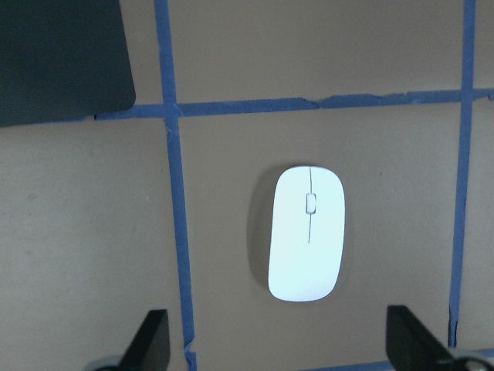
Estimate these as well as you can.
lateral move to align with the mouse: 34 mm right
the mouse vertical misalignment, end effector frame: 12 mm up
